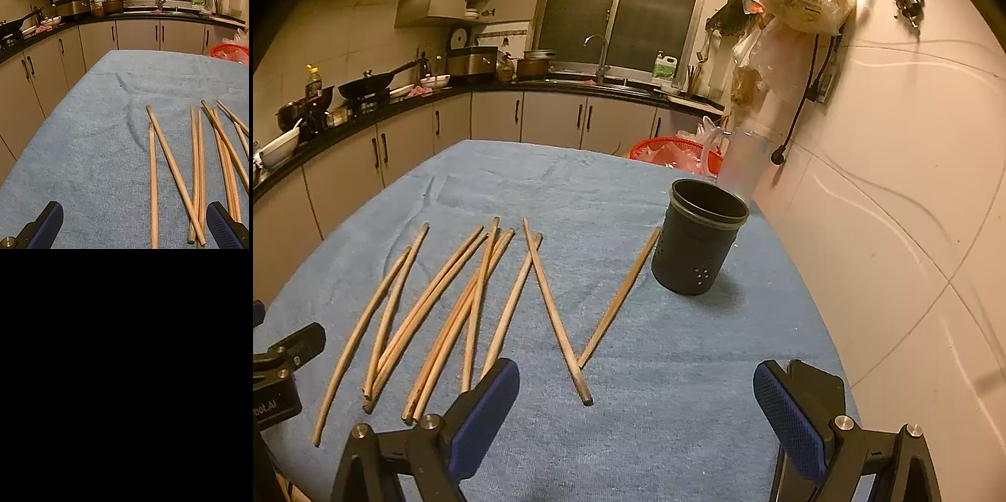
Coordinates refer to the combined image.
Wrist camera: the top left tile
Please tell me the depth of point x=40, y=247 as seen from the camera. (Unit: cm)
6.8 cm.

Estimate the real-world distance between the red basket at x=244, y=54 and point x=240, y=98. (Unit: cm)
46.9 cm.

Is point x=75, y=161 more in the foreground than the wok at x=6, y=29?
Yep.

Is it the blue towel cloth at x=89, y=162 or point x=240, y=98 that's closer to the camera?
The blue towel cloth at x=89, y=162.

